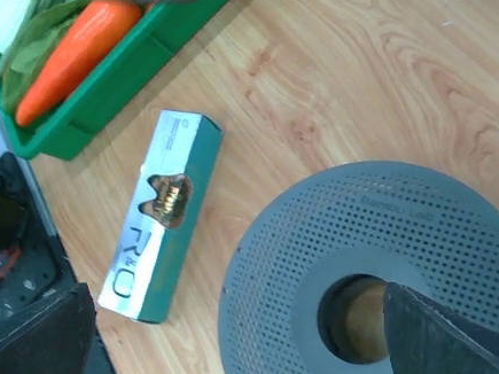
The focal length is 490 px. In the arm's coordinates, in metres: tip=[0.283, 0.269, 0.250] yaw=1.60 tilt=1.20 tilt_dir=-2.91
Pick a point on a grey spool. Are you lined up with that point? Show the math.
Grey spool: at (445, 228)
Spot straight below the gripper: (385, 341)
Gap right in the picture ≈ 0.053 m
Gap up in the picture ≈ 0.058 m
Picture right, in the arm's axes = (cos(yaw), sin(yaw)) = (cos(1.60), sin(1.60)) = (-0.029, 1.000)
Picture up, in the arm's axes = (-sin(yaw), cos(yaw)) = (-1.000, -0.029)
Move = gap right × picture right + gap up × picture up = 0.053 × (-0.029, 1.000) + 0.058 × (-1.000, -0.029) = (-0.060, 0.051) m
Target = tip + move = (0.283, 0.269) + (-0.060, 0.051) = (0.223, 0.320) m
Length of the move = √((-0.060)² + 0.051²) = 0.079 m
Lined up (within 0.02 m)? 0.079 ≥ 0.02, so no
